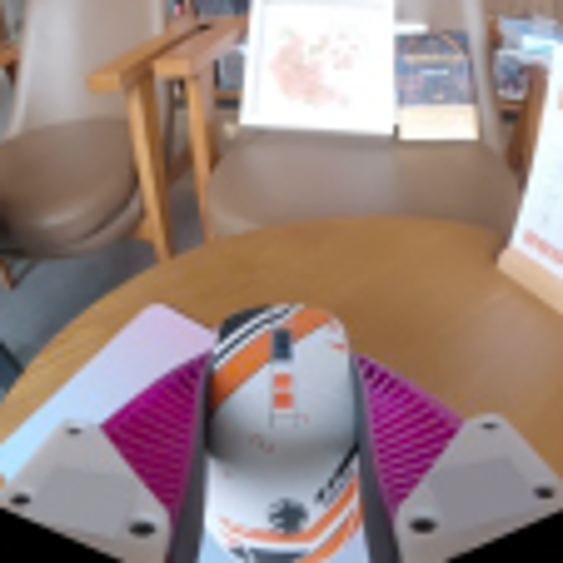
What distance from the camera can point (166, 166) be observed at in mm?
886

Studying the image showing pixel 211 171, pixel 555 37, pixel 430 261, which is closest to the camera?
pixel 430 261

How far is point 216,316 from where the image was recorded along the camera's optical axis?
366 millimetres

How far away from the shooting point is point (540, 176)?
0.307 m

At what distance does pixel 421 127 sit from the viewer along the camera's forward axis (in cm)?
73.0

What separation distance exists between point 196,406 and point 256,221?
19.28 inches

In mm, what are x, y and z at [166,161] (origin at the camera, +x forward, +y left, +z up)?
(885, 247, 249)

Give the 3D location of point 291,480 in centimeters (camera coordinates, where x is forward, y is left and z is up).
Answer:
(13.4, -0.3, -6.7)

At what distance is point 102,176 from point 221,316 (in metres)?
0.500

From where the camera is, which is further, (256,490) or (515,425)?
(515,425)

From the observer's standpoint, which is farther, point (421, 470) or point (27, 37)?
point (27, 37)

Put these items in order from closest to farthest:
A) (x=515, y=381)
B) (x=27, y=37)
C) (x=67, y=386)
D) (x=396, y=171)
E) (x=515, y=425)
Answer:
(x=515, y=425) < (x=515, y=381) < (x=67, y=386) < (x=396, y=171) < (x=27, y=37)

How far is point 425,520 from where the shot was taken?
0.247 ft

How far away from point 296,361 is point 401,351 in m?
0.206

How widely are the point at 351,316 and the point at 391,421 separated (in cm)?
24.2

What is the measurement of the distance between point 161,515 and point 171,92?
0.915 m

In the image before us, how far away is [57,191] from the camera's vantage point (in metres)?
0.697

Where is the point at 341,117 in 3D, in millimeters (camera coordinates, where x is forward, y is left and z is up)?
(764, -112, 302)

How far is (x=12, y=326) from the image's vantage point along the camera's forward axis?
41.39 inches

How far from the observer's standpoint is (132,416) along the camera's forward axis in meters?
0.115

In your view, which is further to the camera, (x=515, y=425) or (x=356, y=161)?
(x=356, y=161)

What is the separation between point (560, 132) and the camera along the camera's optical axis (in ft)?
0.883

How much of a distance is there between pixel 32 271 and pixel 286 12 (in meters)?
1.053
